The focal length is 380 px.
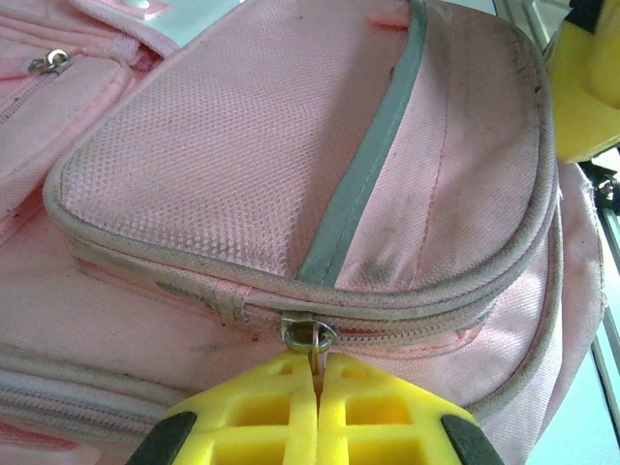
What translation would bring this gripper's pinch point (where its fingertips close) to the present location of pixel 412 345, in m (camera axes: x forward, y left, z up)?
(0.005, -0.025, 0.006)

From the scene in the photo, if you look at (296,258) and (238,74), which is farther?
(238,74)

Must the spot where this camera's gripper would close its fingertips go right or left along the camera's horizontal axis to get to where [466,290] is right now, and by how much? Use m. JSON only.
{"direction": "right", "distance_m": 0.036}

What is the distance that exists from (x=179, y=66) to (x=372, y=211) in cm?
8.7

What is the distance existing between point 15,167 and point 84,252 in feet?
0.205

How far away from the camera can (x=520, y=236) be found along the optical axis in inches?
3.89

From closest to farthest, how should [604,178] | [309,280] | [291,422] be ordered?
[291,422] → [309,280] → [604,178]

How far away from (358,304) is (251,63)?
0.104 metres

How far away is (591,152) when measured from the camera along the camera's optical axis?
147mm

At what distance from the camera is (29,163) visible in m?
0.133

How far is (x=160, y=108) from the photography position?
0.120 metres

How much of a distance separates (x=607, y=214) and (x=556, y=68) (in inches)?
9.58

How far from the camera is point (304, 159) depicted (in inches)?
4.56

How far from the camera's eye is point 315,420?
63mm

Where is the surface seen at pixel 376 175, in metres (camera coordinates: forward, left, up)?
(0.114, -0.020, 0.017)

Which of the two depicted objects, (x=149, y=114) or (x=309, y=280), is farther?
(x=149, y=114)

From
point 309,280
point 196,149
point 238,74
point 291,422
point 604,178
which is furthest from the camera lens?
point 604,178

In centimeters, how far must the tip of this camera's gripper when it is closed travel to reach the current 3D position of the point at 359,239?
3.5

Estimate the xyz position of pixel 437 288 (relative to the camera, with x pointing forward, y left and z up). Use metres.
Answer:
(0.090, -0.030, -0.013)

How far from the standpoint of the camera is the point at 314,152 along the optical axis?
118mm

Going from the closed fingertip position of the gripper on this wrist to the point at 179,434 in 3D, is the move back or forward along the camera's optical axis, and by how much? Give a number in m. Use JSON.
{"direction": "back", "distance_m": 0.035}

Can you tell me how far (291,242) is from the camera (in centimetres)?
9.5

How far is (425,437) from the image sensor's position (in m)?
0.059

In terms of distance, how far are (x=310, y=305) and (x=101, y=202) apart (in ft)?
0.197

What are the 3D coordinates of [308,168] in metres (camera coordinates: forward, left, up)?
(0.114, 0.000, 0.020)

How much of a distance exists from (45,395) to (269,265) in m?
0.067
